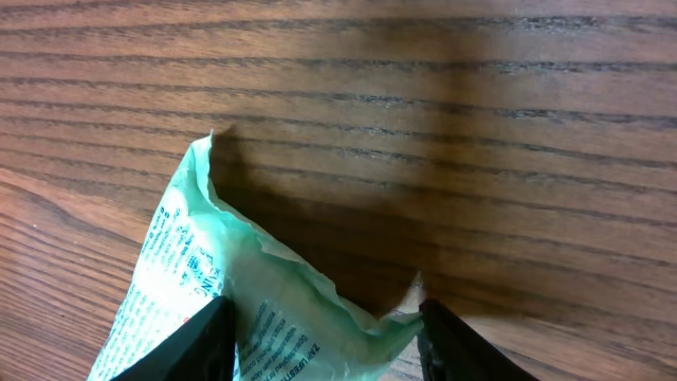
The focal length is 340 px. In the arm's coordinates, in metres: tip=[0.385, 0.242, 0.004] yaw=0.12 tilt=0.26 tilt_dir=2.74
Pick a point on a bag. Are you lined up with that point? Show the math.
Bag: at (311, 338)
Spot straight below the gripper: (334, 315)
Error right in the image ≈ -0.003 m
Error up in the image ≈ 0.001 m
Image right, in the arm's axes = (cos(yaw), sin(yaw)) = (cos(0.12), sin(0.12)) = (0.993, 0.120)
Image up, in the arm's axes = (-sin(yaw), cos(yaw)) = (-0.120, 0.993)
Move = error right × image right + error up × image up = -0.003 × (0.993, 0.120) + 0.001 × (-0.120, 0.993) = (-0.003, 0.001) m
Goal = tip + move = (0.385, 0.242) + (-0.003, 0.001) = (0.382, 0.243) m
Distance to move = √((-0.003)² + 0.001²) = 0.003 m
Lined up (within 0.02 m)? 0.003 < 0.02, so yes
